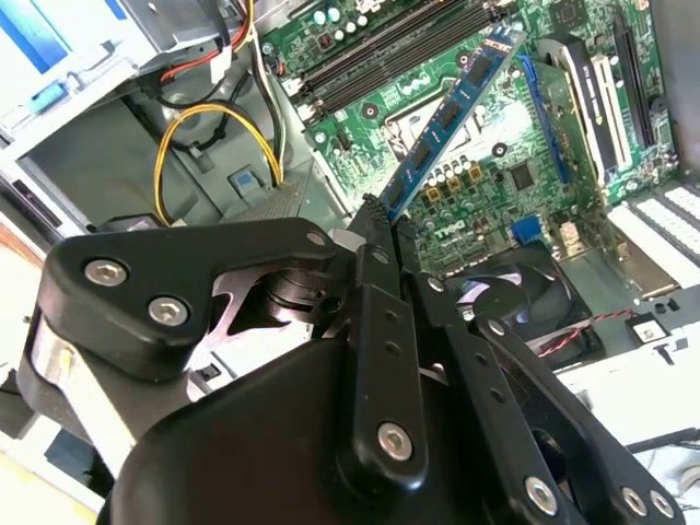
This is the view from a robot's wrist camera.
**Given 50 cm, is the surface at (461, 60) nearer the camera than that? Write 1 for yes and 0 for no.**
1

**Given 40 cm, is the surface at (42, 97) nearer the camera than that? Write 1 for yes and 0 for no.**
1

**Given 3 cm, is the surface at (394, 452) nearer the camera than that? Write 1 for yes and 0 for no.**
0

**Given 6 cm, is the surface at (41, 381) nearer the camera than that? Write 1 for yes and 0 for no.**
0

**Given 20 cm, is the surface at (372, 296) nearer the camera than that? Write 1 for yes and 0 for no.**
1

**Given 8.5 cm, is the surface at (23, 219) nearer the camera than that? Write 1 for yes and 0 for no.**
0

